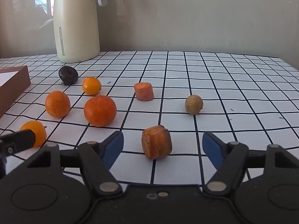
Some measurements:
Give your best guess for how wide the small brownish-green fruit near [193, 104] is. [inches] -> The width across the small brownish-green fruit near [193, 104] works out to 1.0 inches.
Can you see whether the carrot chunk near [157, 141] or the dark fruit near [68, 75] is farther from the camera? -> Of the carrot chunk near [157, 141] and the dark fruit near [68, 75], the one with the larger depth is the dark fruit.
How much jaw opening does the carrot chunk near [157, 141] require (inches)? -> The physical width of the carrot chunk near [157, 141] comes out to 1.2 inches.
